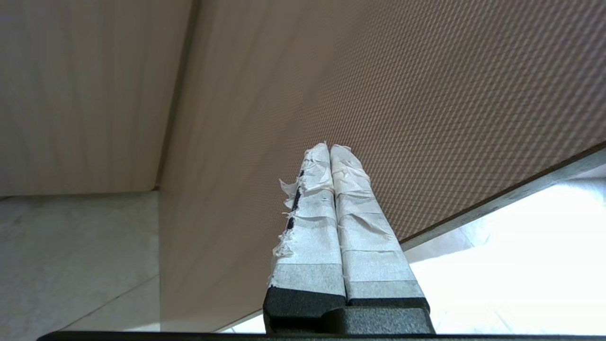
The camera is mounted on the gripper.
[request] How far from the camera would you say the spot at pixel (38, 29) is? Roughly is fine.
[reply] Approx. 39 centimeters.
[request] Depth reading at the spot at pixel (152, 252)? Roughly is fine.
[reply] Approx. 80 centimeters.
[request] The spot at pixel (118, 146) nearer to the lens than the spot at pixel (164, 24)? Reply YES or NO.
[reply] NO.
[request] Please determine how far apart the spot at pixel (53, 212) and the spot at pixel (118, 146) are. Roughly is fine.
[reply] Approx. 29 centimeters.
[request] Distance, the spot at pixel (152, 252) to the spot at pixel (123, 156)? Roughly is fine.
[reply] Approx. 28 centimeters.
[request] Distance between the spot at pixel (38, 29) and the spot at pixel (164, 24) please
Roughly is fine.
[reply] Approx. 15 centimeters.
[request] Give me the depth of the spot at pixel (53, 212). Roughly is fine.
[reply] Approx. 74 centimeters.
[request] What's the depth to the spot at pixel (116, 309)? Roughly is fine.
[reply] Approx. 70 centimeters.
